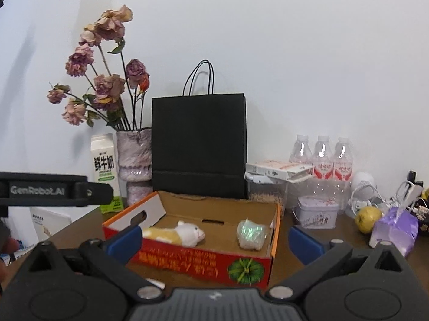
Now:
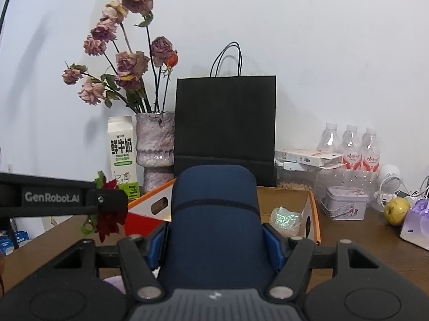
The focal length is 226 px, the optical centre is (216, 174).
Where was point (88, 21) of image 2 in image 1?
[70, 37]
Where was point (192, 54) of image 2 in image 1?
[168, 70]
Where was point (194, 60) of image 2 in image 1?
[169, 78]
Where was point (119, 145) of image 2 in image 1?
[101, 161]
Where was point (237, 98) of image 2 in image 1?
[208, 116]
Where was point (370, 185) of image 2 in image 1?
[343, 194]
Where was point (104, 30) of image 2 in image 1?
[82, 55]
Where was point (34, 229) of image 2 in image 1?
[27, 236]
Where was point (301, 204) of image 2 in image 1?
[270, 216]
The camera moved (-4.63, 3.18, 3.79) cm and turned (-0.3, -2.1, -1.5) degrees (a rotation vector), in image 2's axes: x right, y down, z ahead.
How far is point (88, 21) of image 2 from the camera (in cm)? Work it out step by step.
Match in image 1: (70, 37)
Lens distortion: too large to triangulate
Depth by eye: about 66.0 cm
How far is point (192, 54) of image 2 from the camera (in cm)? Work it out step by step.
Match in image 1: (168, 70)
Lens distortion: too large to triangulate
Depth by eye: about 60.6 cm
